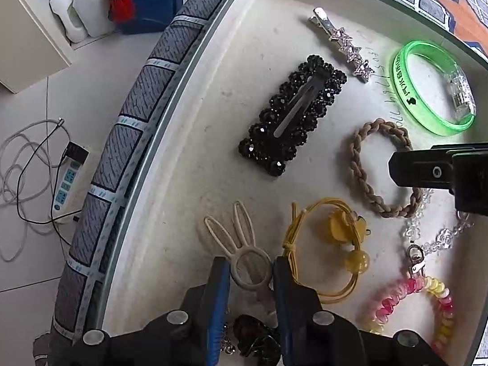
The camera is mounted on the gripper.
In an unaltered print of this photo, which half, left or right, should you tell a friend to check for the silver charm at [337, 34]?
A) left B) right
B)
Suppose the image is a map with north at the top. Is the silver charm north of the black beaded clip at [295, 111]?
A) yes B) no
A)
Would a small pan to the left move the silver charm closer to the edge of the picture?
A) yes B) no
A)
